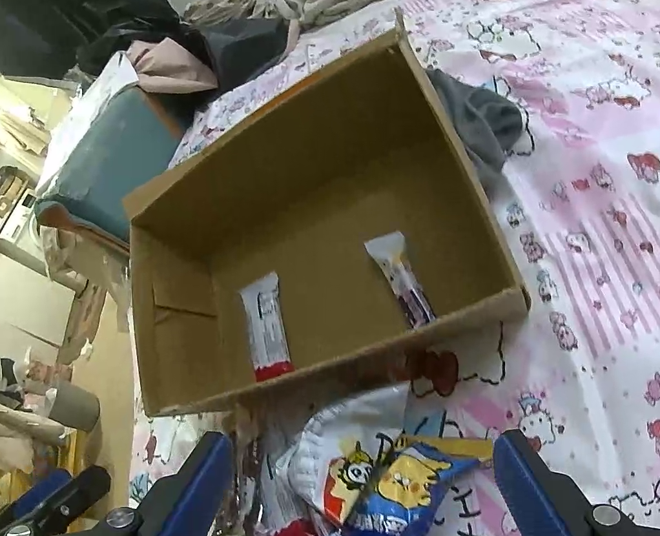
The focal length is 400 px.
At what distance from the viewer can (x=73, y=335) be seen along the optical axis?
221.3 cm

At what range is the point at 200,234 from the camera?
0.38m

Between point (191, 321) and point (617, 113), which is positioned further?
point (191, 321)

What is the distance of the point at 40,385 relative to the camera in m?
1.79

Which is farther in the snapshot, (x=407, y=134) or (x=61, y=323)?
(x=61, y=323)

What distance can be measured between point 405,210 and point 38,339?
2698mm

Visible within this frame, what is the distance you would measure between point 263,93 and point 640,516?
0.87m

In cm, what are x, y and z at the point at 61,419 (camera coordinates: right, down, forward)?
(-119.6, 59.7, 136.1)

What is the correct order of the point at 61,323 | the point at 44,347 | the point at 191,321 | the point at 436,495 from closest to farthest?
1. the point at 436,495
2. the point at 191,321
3. the point at 44,347
4. the point at 61,323

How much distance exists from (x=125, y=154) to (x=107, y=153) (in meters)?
0.05

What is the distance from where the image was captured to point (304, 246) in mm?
351

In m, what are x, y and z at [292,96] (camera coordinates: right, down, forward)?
(-0.028, -0.122, 0.263)

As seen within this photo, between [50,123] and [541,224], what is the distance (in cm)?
360.1

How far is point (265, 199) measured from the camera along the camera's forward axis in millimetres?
364

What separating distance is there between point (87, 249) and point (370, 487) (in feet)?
3.07

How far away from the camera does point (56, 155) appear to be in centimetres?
87.8

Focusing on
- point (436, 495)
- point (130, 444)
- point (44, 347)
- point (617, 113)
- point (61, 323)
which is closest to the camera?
point (436, 495)

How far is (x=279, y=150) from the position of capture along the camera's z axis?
0.31m

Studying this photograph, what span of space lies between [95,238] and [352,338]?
0.53 m

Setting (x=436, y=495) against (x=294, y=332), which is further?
(x=294, y=332)

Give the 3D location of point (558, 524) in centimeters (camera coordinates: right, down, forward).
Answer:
(4.7, 5.1, 5.9)

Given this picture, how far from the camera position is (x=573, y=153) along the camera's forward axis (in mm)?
270

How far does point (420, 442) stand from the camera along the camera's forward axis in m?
0.21
